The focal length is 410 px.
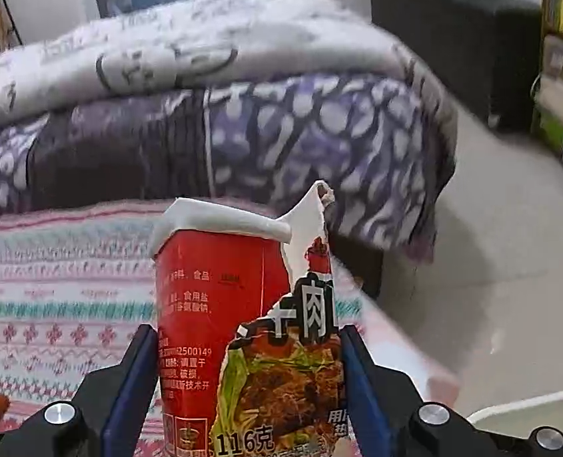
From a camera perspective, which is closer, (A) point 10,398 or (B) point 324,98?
(A) point 10,398

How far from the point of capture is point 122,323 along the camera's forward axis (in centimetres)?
32.1

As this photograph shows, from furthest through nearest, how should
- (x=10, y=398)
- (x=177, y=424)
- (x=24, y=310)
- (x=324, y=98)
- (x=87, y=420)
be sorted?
(x=324, y=98) > (x=24, y=310) > (x=10, y=398) > (x=177, y=424) > (x=87, y=420)

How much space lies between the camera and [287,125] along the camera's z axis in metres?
0.472

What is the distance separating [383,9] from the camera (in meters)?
1.909

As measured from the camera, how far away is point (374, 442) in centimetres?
7.8

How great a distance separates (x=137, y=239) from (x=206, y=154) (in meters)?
0.135

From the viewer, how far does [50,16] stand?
2.103 meters

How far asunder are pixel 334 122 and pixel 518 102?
878 millimetres

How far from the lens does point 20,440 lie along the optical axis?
2.29 inches

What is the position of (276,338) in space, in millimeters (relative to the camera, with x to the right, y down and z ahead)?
(-1, 28, 101)

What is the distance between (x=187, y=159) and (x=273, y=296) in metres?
0.406

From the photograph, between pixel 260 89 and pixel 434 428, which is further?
pixel 260 89

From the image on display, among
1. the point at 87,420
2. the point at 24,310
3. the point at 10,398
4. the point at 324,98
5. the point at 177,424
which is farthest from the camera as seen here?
the point at 324,98

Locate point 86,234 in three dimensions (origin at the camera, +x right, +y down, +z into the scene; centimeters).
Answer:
(-22.2, 0.6, 43.2)

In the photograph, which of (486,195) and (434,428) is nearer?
(434,428)

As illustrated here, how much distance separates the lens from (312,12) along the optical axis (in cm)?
82.6

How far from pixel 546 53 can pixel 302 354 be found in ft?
3.819

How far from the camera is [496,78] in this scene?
993 millimetres

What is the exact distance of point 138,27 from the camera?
1042 mm

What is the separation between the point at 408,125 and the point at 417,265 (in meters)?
0.323

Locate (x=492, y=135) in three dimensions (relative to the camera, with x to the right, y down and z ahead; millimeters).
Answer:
(641, -281, 1105)

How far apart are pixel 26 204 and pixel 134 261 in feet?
0.821
